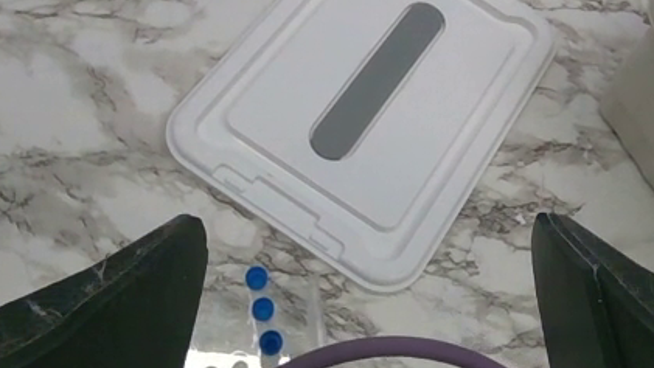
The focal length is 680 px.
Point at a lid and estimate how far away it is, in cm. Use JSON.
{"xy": [342, 121], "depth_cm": 51.4}
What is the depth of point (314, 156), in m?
0.498
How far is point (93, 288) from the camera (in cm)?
9.7
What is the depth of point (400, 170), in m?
0.508
